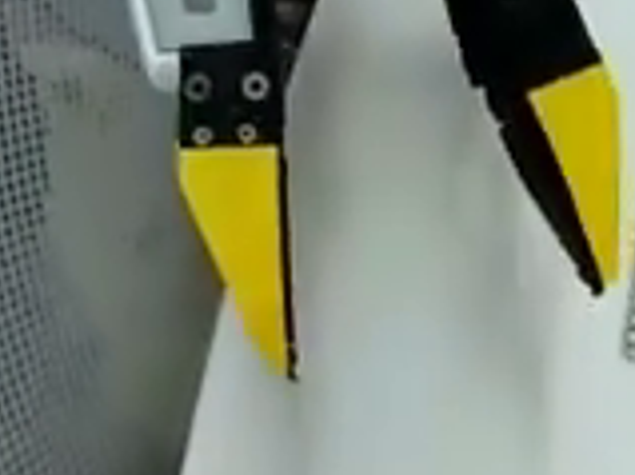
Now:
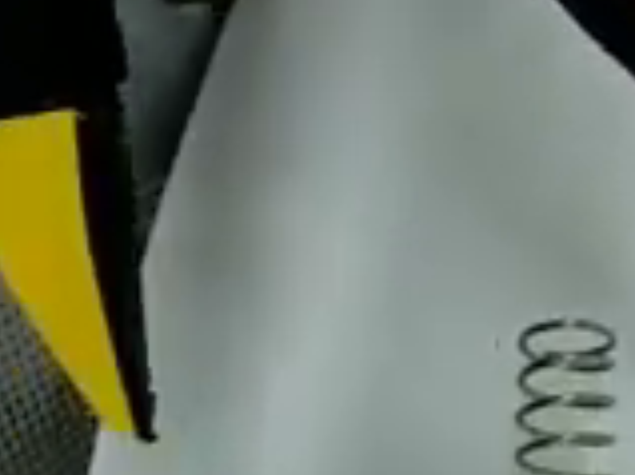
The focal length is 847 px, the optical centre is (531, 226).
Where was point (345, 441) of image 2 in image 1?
[406, 331]
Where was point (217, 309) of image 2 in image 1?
[307, 245]
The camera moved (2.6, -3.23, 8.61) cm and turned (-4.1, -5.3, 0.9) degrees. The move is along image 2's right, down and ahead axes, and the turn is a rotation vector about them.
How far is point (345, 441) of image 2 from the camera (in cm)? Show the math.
In image 1: (406, 331)
Lens distortion: too large to triangulate
Depth by eye ~ 17.4 cm
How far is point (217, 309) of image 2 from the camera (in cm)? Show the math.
In image 1: (307, 245)
Lens distortion: too large to triangulate
Depth by eye ~ 18.9 cm
